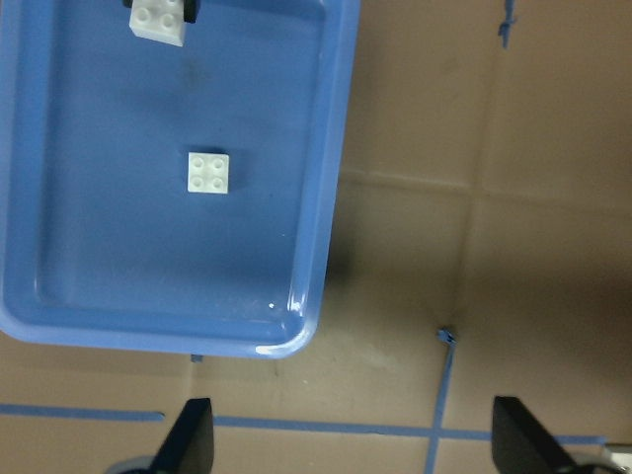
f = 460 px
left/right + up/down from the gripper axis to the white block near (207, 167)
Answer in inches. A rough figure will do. 4in to the left, then 4in up
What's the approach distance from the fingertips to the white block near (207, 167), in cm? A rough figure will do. 22cm
